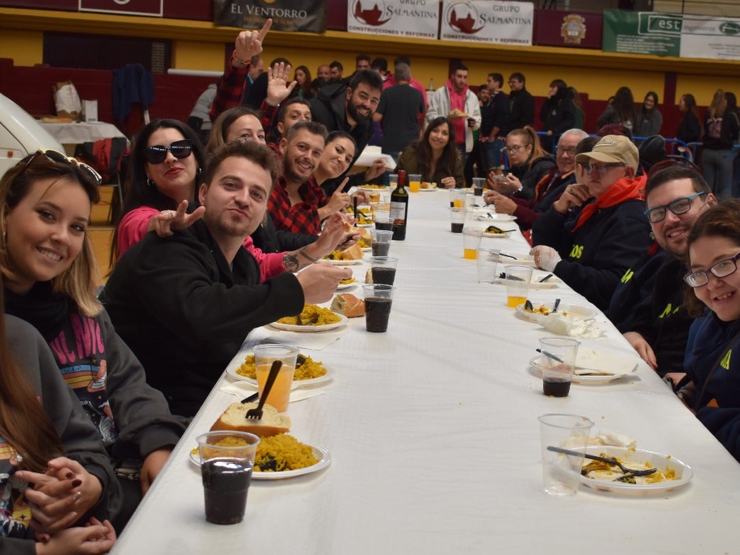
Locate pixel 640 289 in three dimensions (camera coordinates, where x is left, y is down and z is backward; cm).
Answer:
(-109, 5, -399)

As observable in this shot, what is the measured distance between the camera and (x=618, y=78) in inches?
731

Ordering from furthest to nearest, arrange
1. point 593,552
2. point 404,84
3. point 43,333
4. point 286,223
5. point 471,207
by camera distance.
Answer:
point 404,84
point 471,207
point 286,223
point 43,333
point 593,552

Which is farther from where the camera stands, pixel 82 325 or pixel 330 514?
pixel 82 325

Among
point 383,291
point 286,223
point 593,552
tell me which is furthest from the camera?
point 286,223

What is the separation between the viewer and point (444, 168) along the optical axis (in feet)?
32.2

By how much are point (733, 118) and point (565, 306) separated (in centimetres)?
1155

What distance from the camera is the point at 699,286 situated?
268cm

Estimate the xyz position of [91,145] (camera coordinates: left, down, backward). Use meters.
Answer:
(3.19, -1.52, -11.46)

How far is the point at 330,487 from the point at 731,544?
0.67 m

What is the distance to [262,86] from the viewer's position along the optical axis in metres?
7.68

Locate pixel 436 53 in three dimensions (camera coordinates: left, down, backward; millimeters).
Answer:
(-1223, -4104, -18029)

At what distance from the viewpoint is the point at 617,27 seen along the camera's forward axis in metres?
17.2

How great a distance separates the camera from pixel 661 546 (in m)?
1.57

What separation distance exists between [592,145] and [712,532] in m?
4.28

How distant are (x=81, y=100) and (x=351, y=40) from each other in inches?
184

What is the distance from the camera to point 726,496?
181cm

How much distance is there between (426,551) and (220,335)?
1317 mm

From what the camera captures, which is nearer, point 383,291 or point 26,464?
point 26,464

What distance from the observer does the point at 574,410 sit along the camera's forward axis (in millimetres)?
2318

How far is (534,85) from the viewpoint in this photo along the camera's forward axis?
18480 millimetres

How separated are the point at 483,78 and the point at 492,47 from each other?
4.09ft
